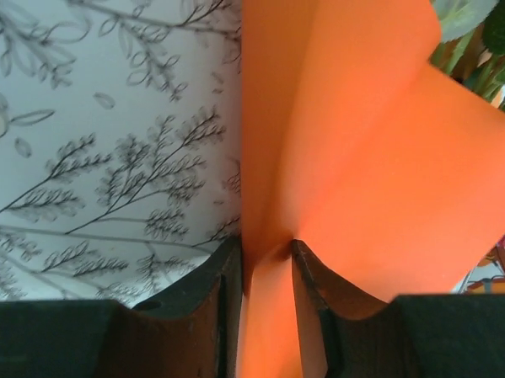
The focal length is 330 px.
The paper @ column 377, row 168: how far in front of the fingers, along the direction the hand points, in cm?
4.6 centimetres
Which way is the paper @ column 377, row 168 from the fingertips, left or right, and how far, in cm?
5.9 centimetres to the right
